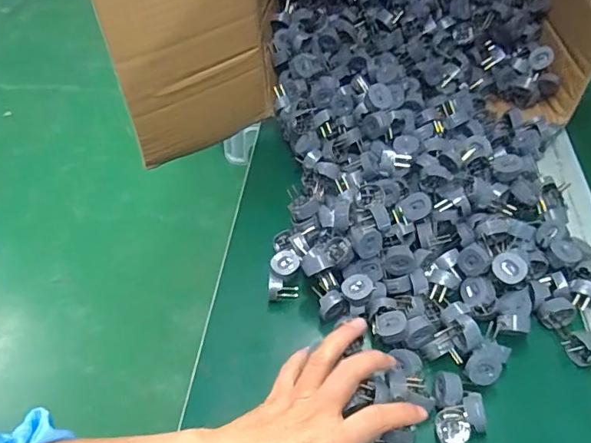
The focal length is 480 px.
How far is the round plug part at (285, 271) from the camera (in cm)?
46.5
